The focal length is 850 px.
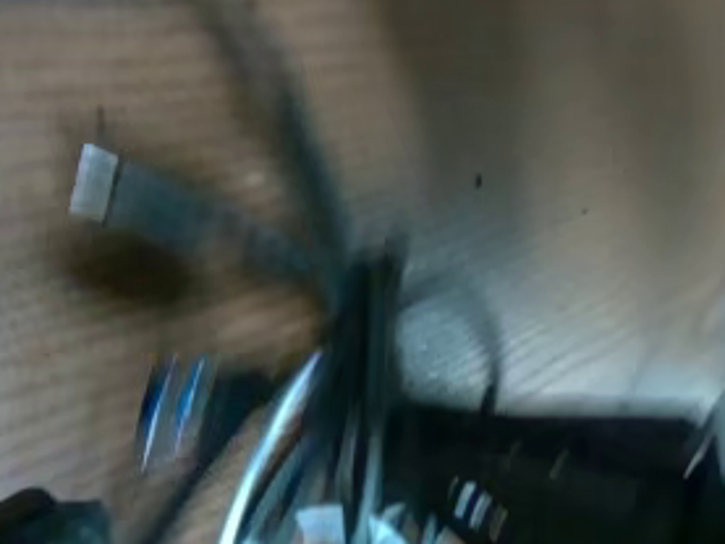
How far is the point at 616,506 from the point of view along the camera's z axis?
18.5 centimetres

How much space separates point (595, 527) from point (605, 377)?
19.9 centimetres

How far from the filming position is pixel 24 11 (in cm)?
13.8

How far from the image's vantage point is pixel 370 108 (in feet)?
0.67

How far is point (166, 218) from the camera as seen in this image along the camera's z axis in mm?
168

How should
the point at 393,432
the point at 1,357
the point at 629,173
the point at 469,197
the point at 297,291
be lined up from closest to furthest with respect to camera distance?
the point at 1,357 → the point at 297,291 → the point at 393,432 → the point at 469,197 → the point at 629,173

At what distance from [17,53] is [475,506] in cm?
14.2

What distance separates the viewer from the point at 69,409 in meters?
0.16

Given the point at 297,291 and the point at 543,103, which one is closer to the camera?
the point at 297,291

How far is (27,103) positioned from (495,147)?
5.69 inches

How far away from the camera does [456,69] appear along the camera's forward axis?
8.92 inches

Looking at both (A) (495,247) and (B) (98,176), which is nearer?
(B) (98,176)

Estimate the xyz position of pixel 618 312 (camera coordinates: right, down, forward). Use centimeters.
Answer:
(11.4, 1.8, 36.6)

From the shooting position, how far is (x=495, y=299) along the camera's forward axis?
276mm

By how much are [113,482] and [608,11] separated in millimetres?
218

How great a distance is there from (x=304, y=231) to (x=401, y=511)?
96mm

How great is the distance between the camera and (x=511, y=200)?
0.27 m

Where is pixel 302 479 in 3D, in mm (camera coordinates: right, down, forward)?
(-14, 53, 222)

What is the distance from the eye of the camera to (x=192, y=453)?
7.49 inches

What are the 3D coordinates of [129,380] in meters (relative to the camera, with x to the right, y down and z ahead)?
(-0.044, 0.021, 0.172)

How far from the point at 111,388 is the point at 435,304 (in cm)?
10.7

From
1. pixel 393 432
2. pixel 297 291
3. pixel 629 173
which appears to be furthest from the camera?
pixel 629 173

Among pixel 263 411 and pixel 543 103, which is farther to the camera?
pixel 543 103
